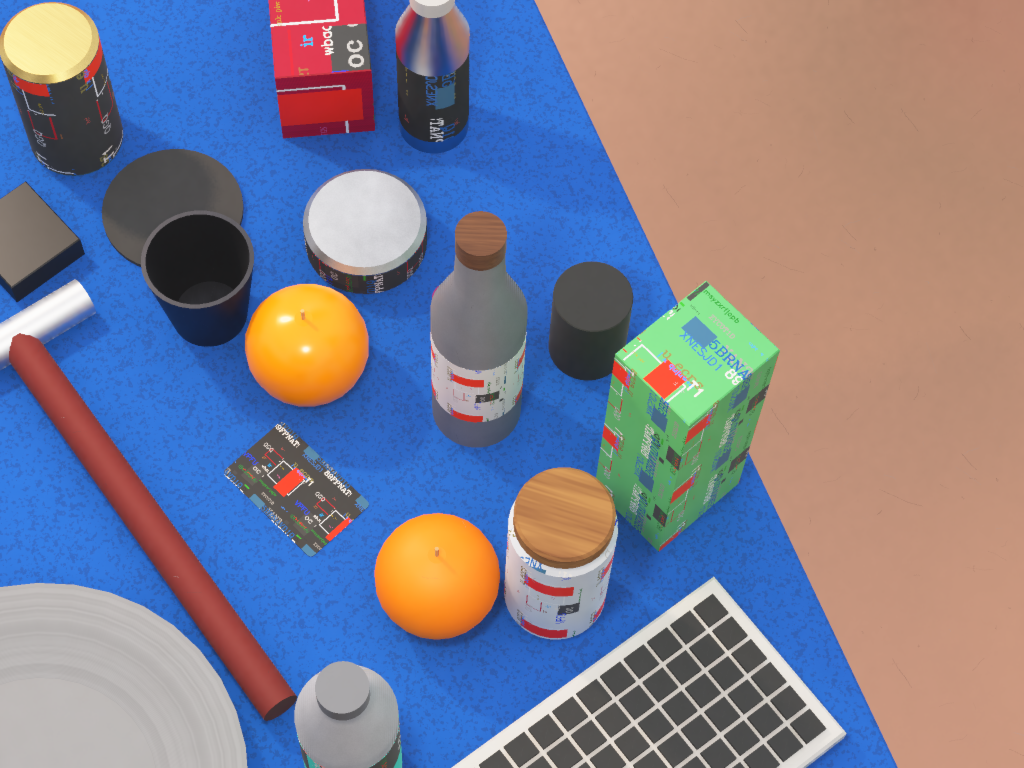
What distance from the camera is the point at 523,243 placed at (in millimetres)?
1448

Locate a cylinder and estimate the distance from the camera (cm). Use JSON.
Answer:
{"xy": [589, 319], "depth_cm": 134.1}

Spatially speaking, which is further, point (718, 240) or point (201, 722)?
point (718, 240)

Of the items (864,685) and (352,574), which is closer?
(352,574)

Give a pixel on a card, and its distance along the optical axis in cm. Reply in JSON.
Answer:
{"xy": [296, 489], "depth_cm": 136.0}

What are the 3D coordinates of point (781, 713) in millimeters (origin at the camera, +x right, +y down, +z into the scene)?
(168, 206, 1285)

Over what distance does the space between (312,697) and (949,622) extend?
113.4 cm

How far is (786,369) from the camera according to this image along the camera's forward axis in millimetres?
2264

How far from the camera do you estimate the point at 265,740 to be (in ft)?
4.216

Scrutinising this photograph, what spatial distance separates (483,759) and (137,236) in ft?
1.467

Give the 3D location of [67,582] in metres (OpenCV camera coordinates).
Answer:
(-0.287, 0.128, 1.328)

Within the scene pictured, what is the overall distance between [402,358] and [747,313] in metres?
0.952

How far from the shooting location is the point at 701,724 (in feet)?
4.198

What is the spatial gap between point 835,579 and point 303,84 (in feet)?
3.179

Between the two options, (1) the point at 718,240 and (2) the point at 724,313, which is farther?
(1) the point at 718,240

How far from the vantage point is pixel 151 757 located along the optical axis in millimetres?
1274

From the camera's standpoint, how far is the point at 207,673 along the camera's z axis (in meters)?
1.281

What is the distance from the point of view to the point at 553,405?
4.570ft

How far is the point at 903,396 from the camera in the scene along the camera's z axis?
2253 mm
